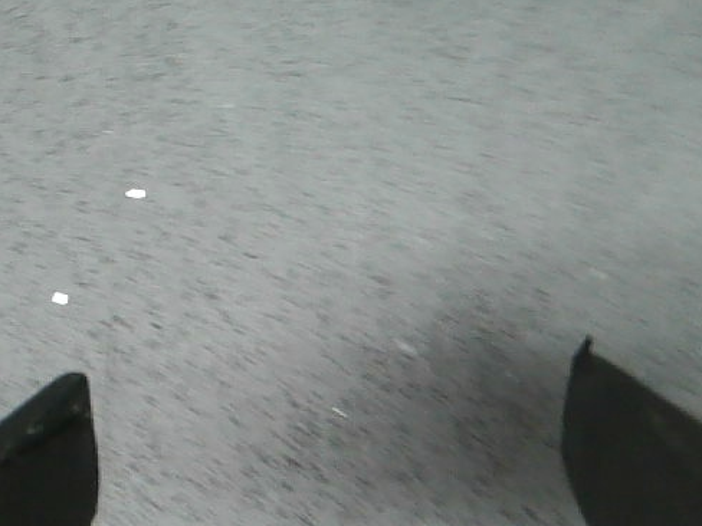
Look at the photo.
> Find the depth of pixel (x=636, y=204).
13.1 in.
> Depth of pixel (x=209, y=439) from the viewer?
11.2 in.
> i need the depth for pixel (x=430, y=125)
13.5 in.
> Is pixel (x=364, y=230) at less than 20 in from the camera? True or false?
True.
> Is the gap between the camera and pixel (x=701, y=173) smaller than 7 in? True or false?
False.
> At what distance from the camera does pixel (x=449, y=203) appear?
12.9 in.
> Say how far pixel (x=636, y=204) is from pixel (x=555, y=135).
1.9 in.
